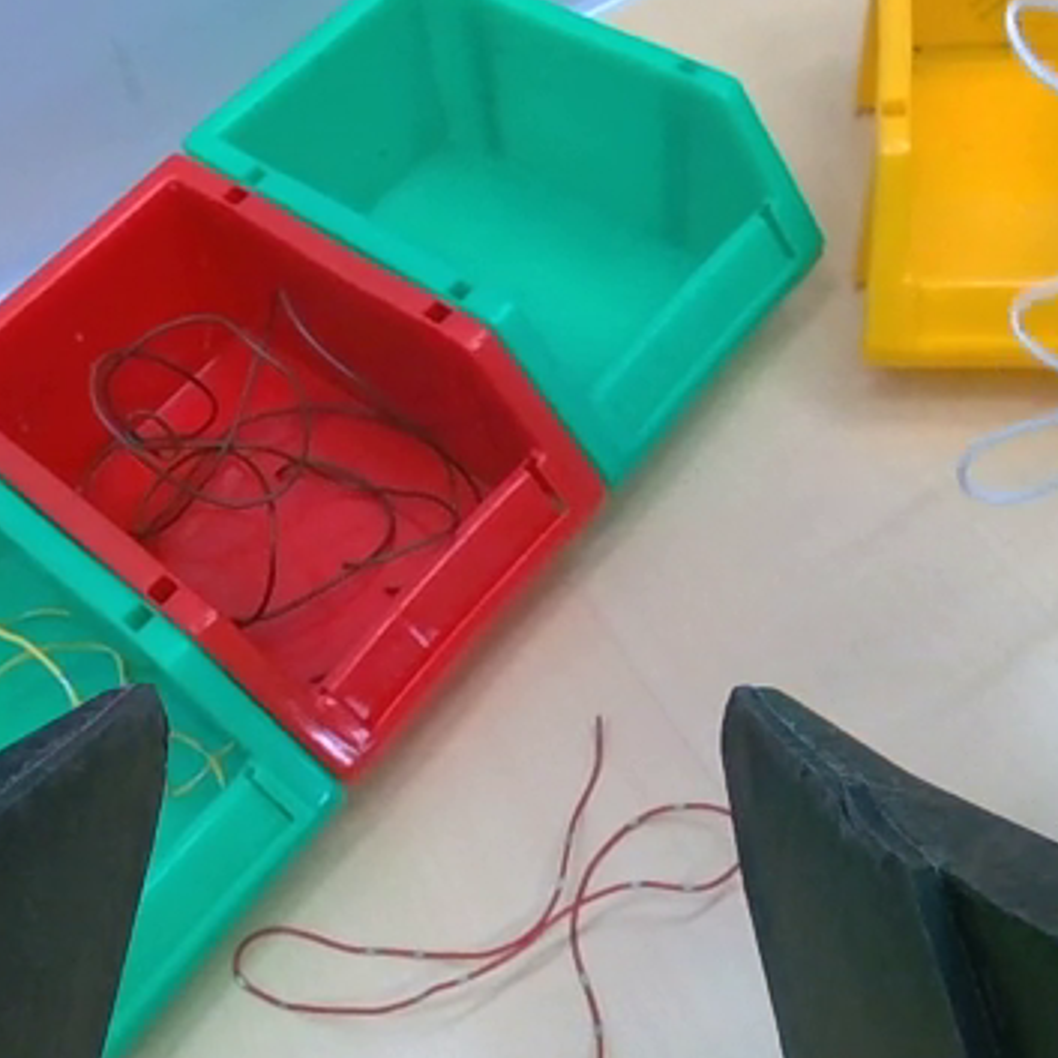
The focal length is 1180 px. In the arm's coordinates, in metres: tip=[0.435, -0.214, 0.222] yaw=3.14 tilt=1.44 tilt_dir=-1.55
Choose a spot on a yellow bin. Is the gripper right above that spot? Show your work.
Yellow bin: at (1008, 187)
Spot straight below the gripper: (585, 1019)
Offset right in the image ≈ 0.171 m
Offset up in the image ≈ 0.277 m
Image right, in the arm's axes = (cos(yaw), sin(yaw)) = (cos(3.14), sin(3.14)) = (-1.000, 0.002)
Image up, in the arm's axes = (-sin(yaw), cos(yaw)) = (-0.002, -1.000)
Move = offset right * image right + offset up * image up = 0.171 * (-1.000, 0.002) + 0.277 * (-0.002, -1.000) = (-0.172, -0.277) m
Goal = tip + move = (0.435, -0.214) + (-0.172, -0.277) = (0.263, -0.491) m
Length of the move = sqrt((-0.172)^2 + (-0.277)^2) = 0.326 m
Lined up (within 0.02 m)? 0.326 >= 0.02, so no
